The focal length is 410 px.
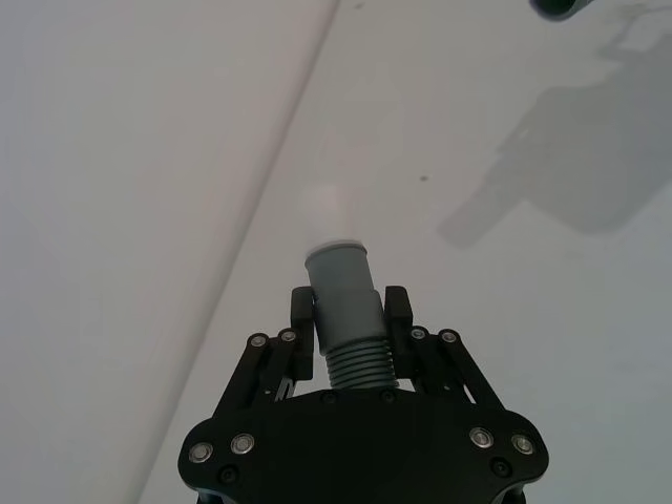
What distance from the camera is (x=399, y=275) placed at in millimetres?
297

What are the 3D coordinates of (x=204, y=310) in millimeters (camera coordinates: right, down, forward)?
(-115, 50, 364)

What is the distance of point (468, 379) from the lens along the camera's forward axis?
0.416 ft

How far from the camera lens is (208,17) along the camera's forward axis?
41.4 centimetres

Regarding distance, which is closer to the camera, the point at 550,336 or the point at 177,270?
the point at 550,336

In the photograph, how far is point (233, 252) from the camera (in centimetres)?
38.4

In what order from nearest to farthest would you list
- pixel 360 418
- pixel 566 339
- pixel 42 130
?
pixel 360 418 < pixel 566 339 < pixel 42 130

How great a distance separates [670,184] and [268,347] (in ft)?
0.883

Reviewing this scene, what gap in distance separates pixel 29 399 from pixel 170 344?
113mm

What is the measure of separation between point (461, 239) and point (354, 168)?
126mm

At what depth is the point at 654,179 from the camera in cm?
26.1

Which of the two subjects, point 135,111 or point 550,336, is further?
point 135,111

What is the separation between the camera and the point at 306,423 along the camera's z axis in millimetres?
105

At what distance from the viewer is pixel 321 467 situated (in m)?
0.094

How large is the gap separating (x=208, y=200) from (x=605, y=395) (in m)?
0.372

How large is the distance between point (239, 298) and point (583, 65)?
1.120 feet

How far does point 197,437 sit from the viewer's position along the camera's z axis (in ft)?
0.330

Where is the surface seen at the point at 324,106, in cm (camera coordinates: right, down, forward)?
(-1.1, -15.5, 43.4)

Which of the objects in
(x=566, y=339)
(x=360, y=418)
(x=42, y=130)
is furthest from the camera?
(x=42, y=130)

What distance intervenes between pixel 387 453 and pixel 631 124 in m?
0.307

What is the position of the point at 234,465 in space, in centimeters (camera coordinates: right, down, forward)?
(-2.3, 4.9, 9.5)

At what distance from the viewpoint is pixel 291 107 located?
486 millimetres

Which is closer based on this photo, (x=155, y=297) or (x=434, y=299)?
(x=434, y=299)
